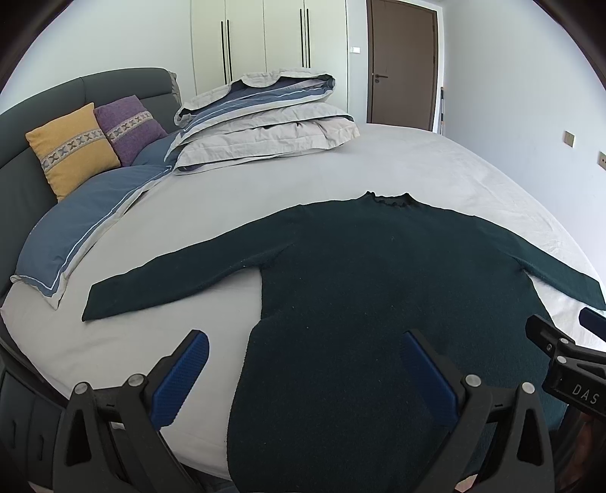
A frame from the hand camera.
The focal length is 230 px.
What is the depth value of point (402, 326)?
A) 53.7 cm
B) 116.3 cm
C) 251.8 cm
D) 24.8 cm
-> D
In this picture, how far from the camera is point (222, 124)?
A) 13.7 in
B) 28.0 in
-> B
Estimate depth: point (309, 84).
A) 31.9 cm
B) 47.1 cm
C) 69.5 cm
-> C
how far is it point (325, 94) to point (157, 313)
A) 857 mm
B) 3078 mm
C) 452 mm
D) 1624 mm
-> A
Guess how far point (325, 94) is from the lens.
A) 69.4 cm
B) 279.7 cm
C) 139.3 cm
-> A
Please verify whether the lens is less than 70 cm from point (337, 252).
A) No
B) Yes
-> B
